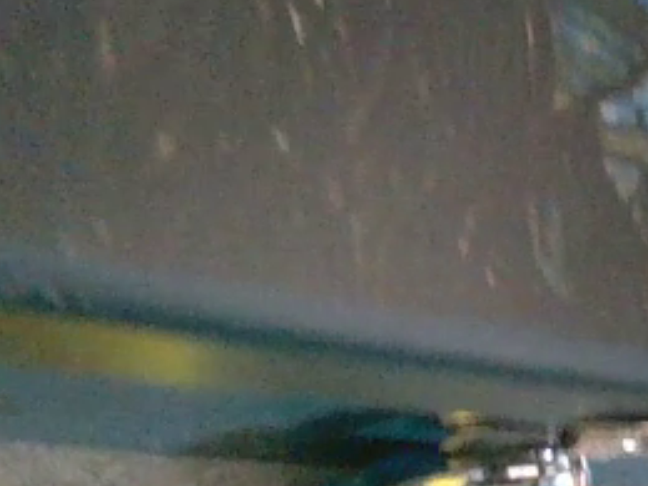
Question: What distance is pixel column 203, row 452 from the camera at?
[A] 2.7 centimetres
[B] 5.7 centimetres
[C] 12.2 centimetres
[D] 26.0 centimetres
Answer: [C] 12.2 centimetres

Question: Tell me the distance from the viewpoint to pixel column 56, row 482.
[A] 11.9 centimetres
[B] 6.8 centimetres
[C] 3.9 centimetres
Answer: [A] 11.9 centimetres

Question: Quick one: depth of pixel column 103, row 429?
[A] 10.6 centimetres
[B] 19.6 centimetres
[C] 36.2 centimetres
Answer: [A] 10.6 centimetres

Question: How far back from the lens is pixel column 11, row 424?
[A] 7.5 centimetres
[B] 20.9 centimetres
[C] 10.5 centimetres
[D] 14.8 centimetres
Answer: [C] 10.5 centimetres

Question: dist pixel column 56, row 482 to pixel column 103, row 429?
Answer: 1.7 centimetres

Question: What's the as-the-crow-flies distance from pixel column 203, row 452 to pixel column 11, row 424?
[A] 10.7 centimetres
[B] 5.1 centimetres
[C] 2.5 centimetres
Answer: [C] 2.5 centimetres

